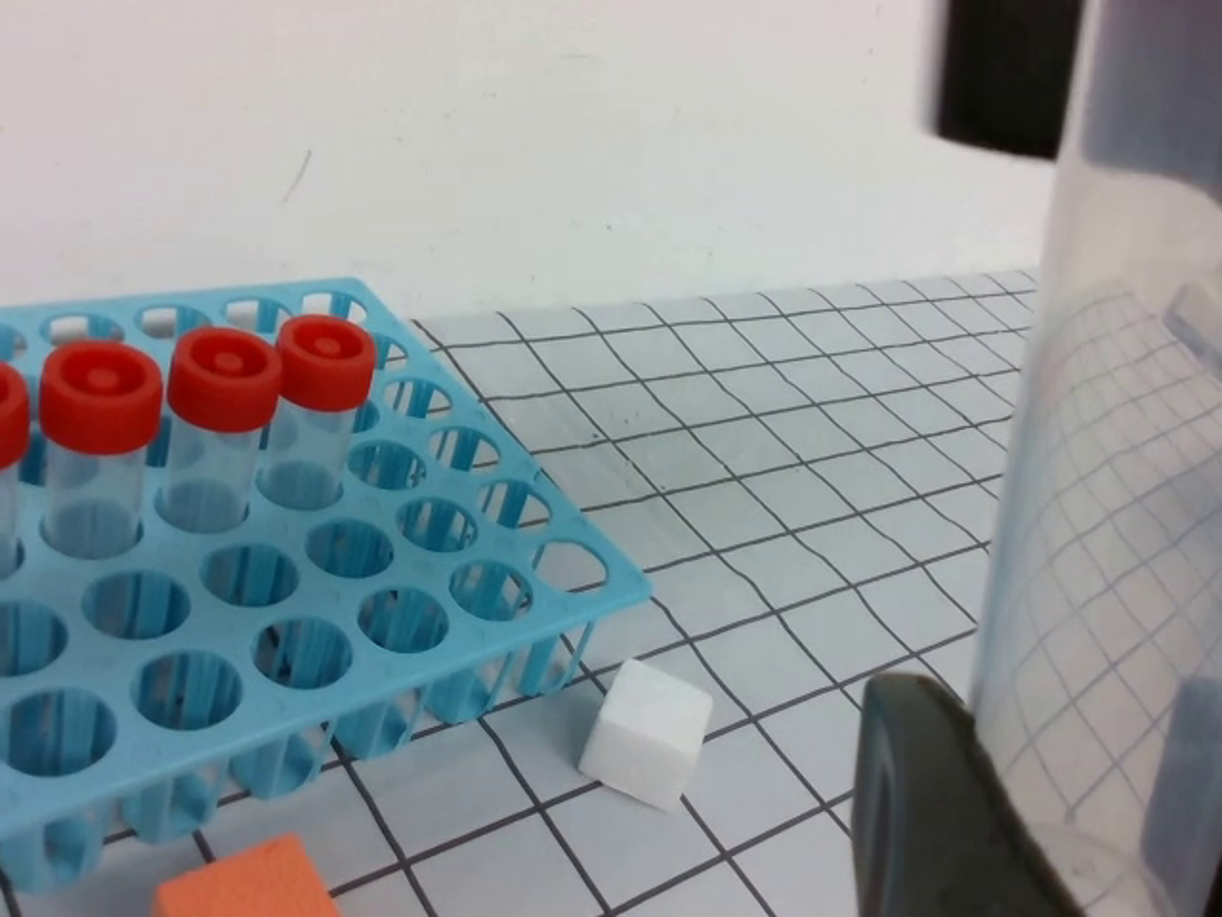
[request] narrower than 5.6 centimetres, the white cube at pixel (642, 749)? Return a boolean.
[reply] true
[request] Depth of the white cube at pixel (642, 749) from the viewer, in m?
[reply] 0.376 metres
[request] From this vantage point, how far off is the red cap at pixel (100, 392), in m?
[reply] 0.303 metres
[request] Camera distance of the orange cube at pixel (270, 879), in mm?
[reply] 283 millimetres
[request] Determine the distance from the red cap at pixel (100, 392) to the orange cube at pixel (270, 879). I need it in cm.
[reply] 13.1 centimetres
